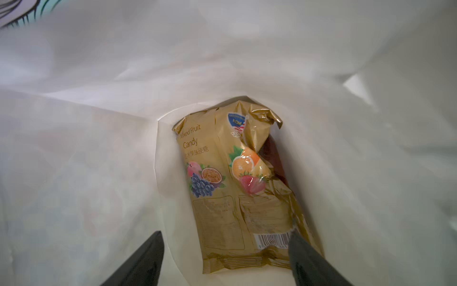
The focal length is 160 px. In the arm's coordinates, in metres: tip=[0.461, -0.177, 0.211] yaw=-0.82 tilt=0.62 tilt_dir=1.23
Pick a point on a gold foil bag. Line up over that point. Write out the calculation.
Gold foil bag: pixel (248, 213)
Where the gripper would land: (253, 194)
Offset right in the image ≈ -0.010 m
Offset up in the image ≈ -0.028 m
Image right, in the arm's axes = (cos(yaw), sin(yaw)) = (cos(-0.82), sin(-0.82)) = (0.682, -0.731)
Image up, in the arm's axes = (-sin(yaw), cos(yaw)) = (0.731, 0.682)
Move = offset right * image right + offset up * image up = -0.010 * (0.682, -0.731) + (-0.028) * (0.731, 0.682) = (-0.027, -0.012) m
Goal = tip + move = (0.461, -0.177) + (-0.027, -0.012) = (0.434, -0.189) m
Length of the move = sqrt((-0.027)^2 + (-0.012)^2) = 0.030 m
Already lined up (within 0.02 m)? 0.030 >= 0.02, so no
